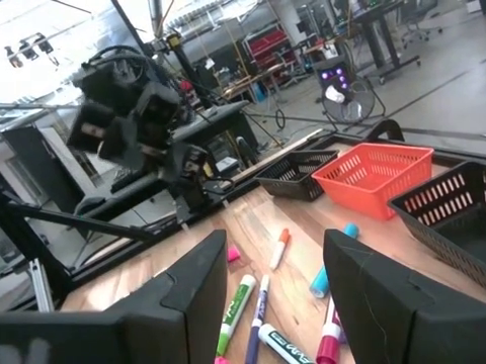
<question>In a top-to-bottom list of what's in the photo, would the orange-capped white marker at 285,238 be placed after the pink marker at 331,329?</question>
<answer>no</answer>
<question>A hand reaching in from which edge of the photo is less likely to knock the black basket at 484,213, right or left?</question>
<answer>left</answer>
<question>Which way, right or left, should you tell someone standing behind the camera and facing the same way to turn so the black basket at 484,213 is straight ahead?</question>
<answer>right</answer>
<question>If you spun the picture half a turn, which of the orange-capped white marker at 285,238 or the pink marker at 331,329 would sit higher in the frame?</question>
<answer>the pink marker</answer>
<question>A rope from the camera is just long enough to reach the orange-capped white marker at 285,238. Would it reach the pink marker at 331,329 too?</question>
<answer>yes</answer>
